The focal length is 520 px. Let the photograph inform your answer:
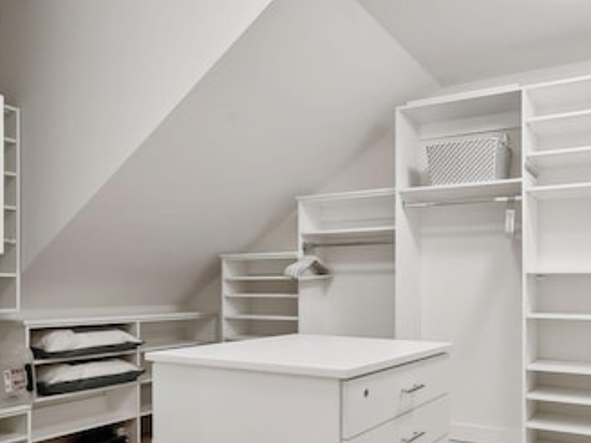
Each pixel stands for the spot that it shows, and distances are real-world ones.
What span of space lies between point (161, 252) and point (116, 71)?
1343mm

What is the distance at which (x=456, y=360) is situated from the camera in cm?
317

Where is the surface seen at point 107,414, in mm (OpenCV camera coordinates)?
(-1262, 1340, 3668)

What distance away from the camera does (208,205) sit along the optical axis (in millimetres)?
3681

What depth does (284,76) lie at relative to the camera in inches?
116

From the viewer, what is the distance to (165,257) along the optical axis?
13.0ft

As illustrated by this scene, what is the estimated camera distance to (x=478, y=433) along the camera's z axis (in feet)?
9.87

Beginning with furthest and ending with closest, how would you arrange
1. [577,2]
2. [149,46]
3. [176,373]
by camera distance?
1. [149,46]
2. [577,2]
3. [176,373]

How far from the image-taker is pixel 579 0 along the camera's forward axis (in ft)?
7.90

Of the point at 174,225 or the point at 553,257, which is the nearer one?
the point at 553,257

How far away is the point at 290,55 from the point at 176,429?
1.93m

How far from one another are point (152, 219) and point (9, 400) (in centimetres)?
130

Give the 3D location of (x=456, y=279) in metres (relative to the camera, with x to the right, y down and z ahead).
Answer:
(1.05, 0.38, 3.22)

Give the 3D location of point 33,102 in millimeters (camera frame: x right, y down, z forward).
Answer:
(-1478, -661, 3401)

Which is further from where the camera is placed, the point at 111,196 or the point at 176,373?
the point at 111,196

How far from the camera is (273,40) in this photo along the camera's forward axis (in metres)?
2.68

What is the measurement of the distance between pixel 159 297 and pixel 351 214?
1.74 m

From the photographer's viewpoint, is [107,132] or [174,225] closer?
[107,132]

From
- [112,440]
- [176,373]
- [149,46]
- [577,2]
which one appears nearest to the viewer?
[176,373]

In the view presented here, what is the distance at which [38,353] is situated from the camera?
3289 millimetres

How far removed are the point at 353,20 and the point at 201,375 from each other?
77.7 inches

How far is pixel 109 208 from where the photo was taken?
326 centimetres

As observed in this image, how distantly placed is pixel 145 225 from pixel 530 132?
242 cm
